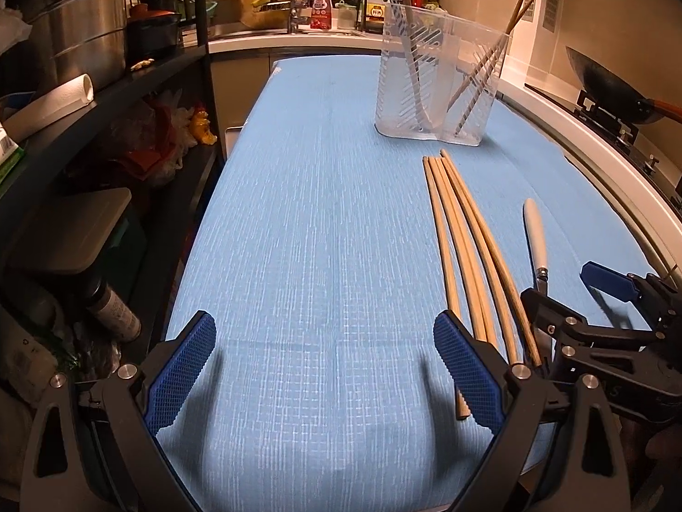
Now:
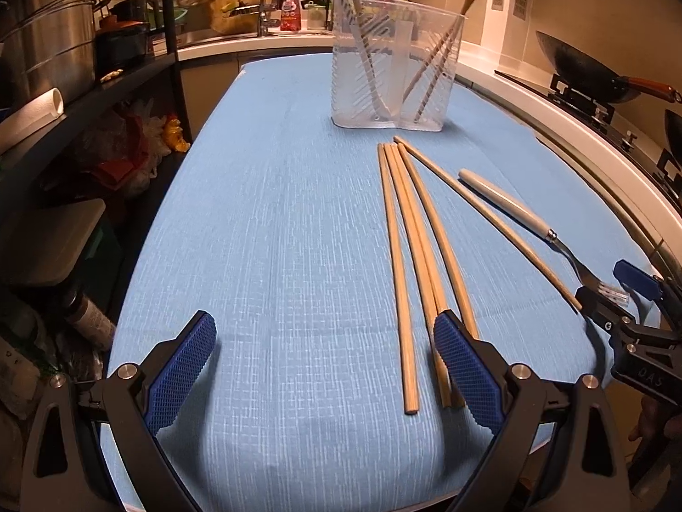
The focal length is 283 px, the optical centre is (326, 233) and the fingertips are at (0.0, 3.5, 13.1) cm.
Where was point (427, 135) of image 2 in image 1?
[466, 149]
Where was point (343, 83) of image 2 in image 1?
[390, 92]
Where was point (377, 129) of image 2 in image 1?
[419, 141]
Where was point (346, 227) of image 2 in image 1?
[401, 240]
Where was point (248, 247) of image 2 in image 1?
[308, 256]
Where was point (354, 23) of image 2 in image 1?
[405, 34]
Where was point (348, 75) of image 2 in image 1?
[396, 85]
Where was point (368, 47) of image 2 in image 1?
[417, 60]
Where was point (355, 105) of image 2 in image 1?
[401, 115]
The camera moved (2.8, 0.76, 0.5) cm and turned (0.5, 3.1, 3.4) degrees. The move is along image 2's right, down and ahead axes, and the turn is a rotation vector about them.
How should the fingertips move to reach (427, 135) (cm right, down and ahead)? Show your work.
In image 1: (466, 149)
Lens distortion: too large to triangulate
Depth: about 30.5 cm
Right of the camera: about 11.9 cm
Down from the camera: about -11.6 cm
From the fingertips = (right, down, depth) - fingertips = (11.9, -11.6, 30.5) - (0.0, 3.5, 13.1) = (11.9, -15.1, 17.4) cm
Is that point where the fingertips would close? no
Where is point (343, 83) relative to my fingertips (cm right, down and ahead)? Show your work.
In image 1: (390, 92)
Lens distortion: too large to triangulate
Depth: about 27.3 cm
Right of the camera: about 1.9 cm
Down from the camera: about -16.1 cm
From the fingertips = (right, down, depth) - fingertips = (1.9, -16.1, 27.3) - (0.0, 3.5, 13.1) = (1.9, -19.6, 14.2) cm
Is that point where the fingertips would close? no
